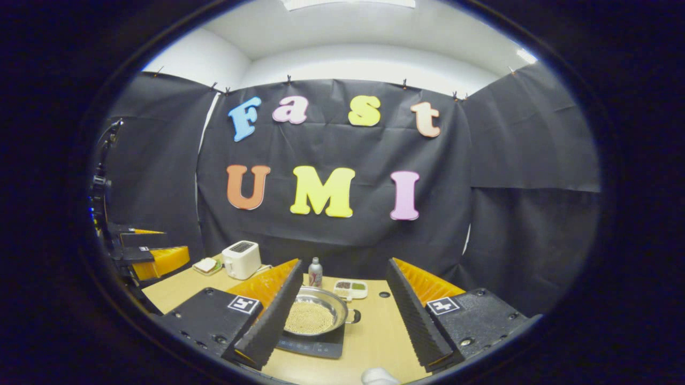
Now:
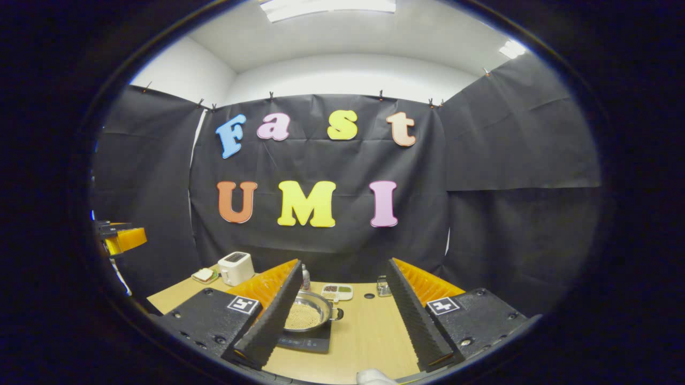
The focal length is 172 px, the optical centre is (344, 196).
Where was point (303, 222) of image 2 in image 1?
[318, 211]
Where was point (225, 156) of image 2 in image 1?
[236, 139]
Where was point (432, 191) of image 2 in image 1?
[455, 186]
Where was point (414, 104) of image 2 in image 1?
[438, 96]
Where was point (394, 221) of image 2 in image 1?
[415, 215]
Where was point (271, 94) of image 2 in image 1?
[288, 77]
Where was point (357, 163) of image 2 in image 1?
[379, 151]
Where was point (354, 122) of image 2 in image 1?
[377, 108]
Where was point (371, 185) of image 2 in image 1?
[393, 175]
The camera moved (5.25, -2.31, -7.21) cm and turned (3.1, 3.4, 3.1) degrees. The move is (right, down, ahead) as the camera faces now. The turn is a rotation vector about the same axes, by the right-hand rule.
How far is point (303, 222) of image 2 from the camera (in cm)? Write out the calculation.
In image 1: (318, 211)
Lens distortion: small
Corrected for the turn = (318, 211) rotated by (-3.1, -3.4, -3.1) degrees = (308, 222)
Parallax in x = 308 - 303 = 5 px, too small to triangulate
Depth by eye ≈ 102.1 cm
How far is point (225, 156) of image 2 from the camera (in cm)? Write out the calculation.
In image 1: (236, 139)
Lens distortion: too large to triangulate
Depth by eye ≈ 107.0 cm
